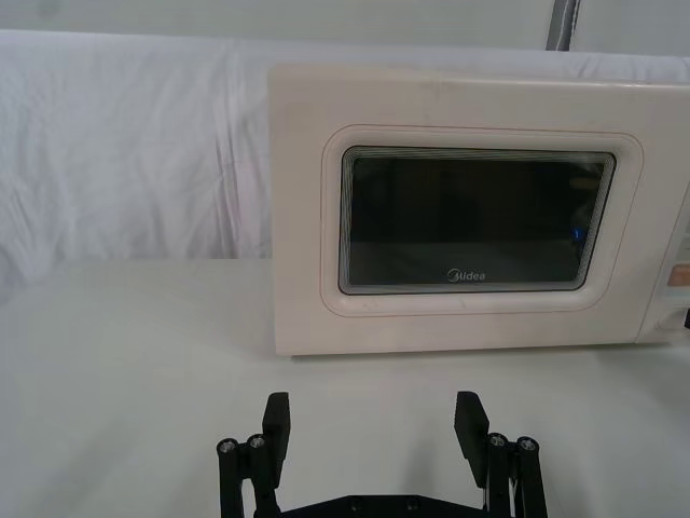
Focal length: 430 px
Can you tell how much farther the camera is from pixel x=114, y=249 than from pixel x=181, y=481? 15.2 in
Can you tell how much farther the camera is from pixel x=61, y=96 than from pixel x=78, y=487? 12.3 in
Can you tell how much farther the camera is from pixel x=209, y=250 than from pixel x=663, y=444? 14.6 in
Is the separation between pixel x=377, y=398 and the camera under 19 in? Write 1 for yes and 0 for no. 1
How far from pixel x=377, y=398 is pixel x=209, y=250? 17.2 in
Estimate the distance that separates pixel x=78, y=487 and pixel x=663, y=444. 16.5 in
